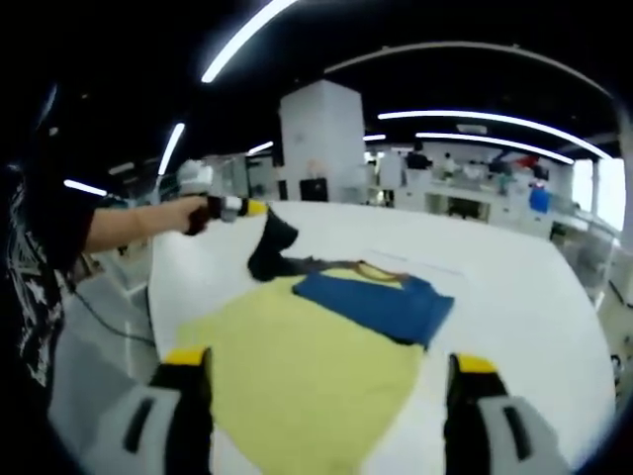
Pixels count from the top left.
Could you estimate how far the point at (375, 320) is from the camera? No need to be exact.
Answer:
0.3 m.
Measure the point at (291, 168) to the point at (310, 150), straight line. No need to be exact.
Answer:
0.5 m.
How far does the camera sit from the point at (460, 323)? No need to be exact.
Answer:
0.3 m.
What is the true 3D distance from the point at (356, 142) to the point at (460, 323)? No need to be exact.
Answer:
3.5 m.
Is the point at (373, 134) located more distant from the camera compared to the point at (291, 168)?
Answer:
Yes.
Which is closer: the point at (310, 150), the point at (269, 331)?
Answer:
The point at (269, 331).
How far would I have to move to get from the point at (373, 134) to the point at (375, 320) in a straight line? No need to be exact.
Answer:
6.6 m.
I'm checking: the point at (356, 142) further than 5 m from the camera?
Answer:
No.
